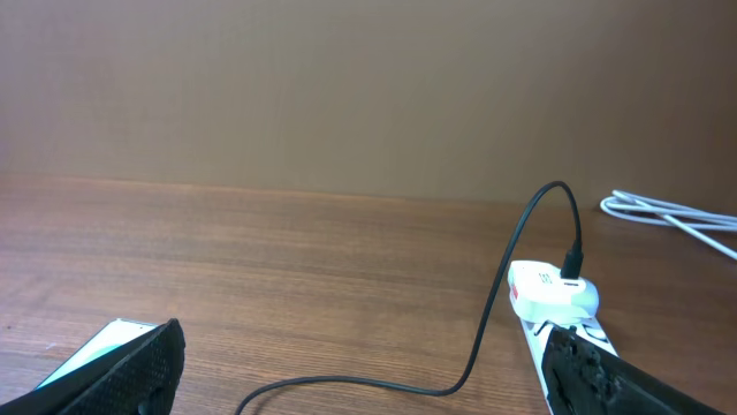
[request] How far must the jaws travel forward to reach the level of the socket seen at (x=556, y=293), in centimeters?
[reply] about 19.3 cm
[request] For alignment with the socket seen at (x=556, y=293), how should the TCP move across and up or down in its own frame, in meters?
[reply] 0.166 m to the right and 0.132 m down
